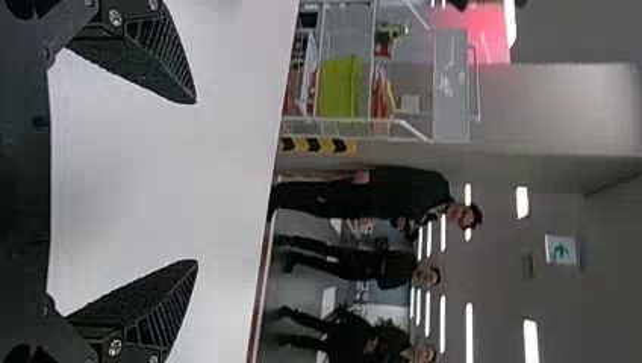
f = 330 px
Operator: Calculate the distance from pixel (173, 223) to pixel (430, 233). Give it in metres. No need to be exact. Answer in a sentence.
Robot: It comes to 10.7 metres.
Operator: Pixel (286, 282) and pixel (173, 223): which of them is farther from the lens? Answer in a sentence.
Robot: Pixel (286, 282) is the farther one.
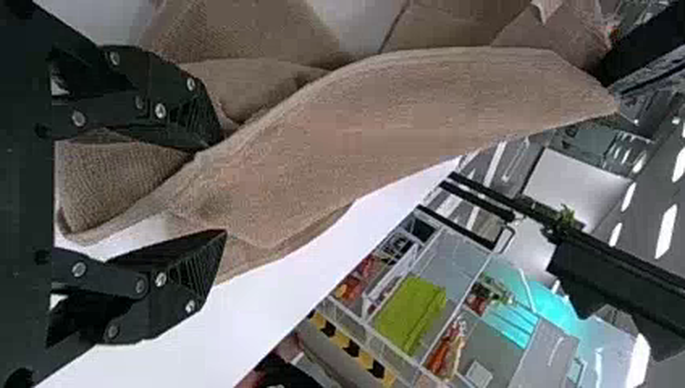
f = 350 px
Operator: Calculate the distance from pixel (314, 337) to pixel (257, 309). Give it in metres. No need to be exact. Answer in a sentence.
Robot: It comes to 2.3 metres.
Operator: Pixel (643, 240) and pixel (142, 151): which of them is farther from the lens? Answer in a sentence.
Robot: Pixel (643, 240) is the farther one.
